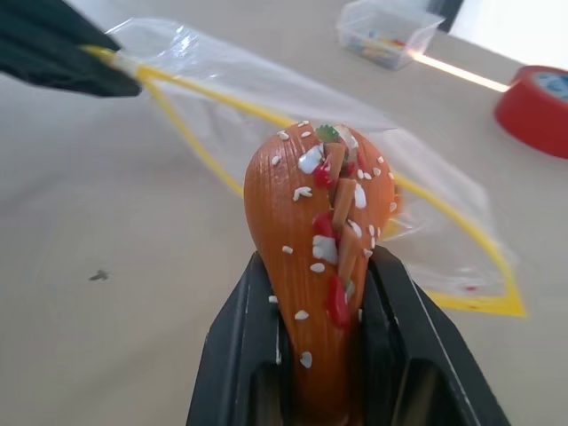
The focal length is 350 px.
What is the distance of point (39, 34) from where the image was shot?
0.13m

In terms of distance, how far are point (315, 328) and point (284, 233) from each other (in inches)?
0.72

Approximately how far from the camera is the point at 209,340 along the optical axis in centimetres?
6.1

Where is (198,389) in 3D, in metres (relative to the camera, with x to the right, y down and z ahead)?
(-0.013, 0.028, 0.053)

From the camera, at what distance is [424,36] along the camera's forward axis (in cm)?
44.6

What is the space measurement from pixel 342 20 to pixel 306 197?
452 millimetres

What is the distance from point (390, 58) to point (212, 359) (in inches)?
17.88

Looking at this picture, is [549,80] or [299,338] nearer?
[299,338]

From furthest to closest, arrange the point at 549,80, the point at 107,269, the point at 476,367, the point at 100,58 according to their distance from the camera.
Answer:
the point at 549,80, the point at 107,269, the point at 100,58, the point at 476,367

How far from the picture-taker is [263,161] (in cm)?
8.1

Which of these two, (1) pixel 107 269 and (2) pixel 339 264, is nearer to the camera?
(2) pixel 339 264

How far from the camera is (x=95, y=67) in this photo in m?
0.14

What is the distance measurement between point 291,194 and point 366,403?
0.134 feet

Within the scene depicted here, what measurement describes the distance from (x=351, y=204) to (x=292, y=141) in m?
0.02

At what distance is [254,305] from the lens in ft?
0.21

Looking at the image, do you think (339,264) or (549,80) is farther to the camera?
(549,80)

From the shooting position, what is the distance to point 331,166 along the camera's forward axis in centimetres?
7.3

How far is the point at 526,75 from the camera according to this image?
0.35 metres

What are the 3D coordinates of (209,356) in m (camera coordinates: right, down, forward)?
(-0.012, 0.024, 0.057)

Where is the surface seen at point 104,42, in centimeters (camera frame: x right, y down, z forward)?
(-6.9, -6.7, 13.6)

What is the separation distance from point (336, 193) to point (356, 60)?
16.55 inches

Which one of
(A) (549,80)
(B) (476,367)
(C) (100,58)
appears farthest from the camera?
(A) (549,80)

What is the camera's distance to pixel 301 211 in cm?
6.8
